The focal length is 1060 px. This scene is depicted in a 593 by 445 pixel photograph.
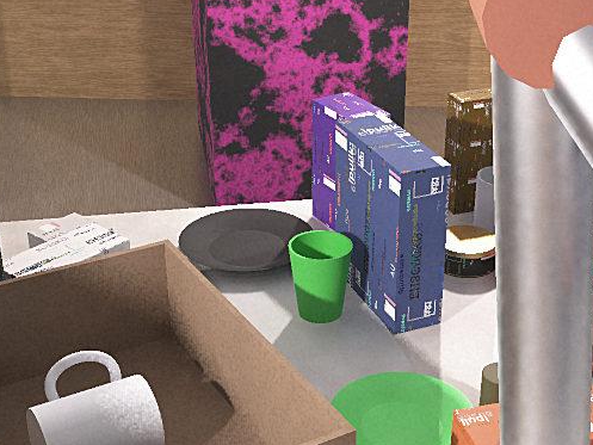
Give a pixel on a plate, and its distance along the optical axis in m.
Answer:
[241, 239], 1.387 m

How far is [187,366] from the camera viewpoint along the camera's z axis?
1.13 m

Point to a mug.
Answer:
(93, 425)

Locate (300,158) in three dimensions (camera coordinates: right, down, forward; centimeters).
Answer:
(1.0, -17.2, 282.1)

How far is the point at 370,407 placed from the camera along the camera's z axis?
105.7 centimetres

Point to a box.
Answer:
(393, 220)

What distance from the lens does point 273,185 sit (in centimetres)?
284.5

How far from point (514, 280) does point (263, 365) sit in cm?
35.0

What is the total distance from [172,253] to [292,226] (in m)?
0.31

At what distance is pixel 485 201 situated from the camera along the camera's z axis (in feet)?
4.52

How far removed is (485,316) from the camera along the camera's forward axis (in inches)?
47.97

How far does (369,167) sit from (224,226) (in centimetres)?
30.7

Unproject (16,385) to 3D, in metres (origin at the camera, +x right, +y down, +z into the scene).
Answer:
(-0.290, 0.169, 1.101)

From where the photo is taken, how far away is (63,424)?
92.8 centimetres

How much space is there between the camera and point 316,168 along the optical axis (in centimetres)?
141.5

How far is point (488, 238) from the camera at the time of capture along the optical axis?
131.9cm

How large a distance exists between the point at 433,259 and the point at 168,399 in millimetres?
325
